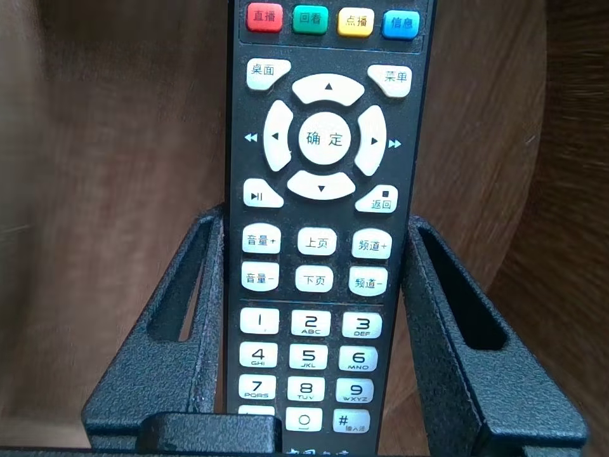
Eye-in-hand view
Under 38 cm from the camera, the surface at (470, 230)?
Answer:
yes
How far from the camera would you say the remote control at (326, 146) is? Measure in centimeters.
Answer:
10.6
